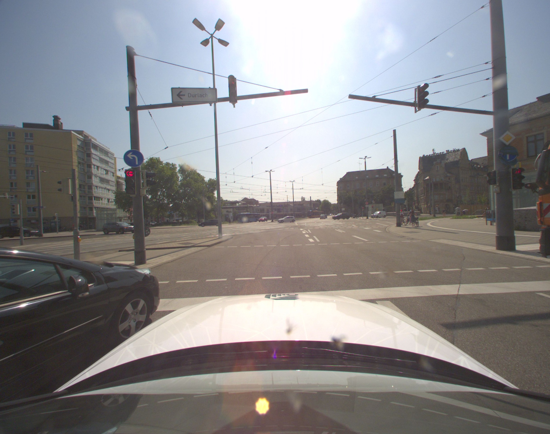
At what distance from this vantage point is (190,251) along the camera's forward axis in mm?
9385

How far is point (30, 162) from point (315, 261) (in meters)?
69.3

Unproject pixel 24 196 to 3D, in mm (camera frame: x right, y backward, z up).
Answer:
(-55535, -44891, 4136)

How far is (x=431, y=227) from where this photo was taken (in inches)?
734

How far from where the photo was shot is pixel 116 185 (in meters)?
67.5

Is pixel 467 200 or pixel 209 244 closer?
pixel 209 244

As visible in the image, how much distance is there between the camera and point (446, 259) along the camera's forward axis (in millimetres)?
6809

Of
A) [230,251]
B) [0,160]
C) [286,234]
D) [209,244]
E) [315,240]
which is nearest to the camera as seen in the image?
[230,251]

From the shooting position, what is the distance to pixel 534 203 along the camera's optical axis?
14.3ft

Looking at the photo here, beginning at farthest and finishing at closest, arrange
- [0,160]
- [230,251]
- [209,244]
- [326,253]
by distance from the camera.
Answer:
[0,160] > [209,244] > [230,251] > [326,253]

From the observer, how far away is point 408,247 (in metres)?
9.61

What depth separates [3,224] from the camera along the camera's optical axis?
4399 centimetres

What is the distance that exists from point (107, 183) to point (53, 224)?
17421 millimetres

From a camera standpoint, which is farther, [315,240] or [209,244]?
[315,240]

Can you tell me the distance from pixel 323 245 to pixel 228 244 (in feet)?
17.2

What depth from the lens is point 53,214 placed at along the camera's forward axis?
1822 inches

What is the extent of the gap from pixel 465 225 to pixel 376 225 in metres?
8.49

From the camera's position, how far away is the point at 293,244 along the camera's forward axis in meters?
11.3

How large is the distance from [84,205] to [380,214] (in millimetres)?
75524

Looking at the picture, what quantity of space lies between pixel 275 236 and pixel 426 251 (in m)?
10.0

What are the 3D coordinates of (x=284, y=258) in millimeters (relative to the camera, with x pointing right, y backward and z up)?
(186, -7489, -1526)

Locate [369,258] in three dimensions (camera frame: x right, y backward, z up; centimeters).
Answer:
(321, -733, -148)
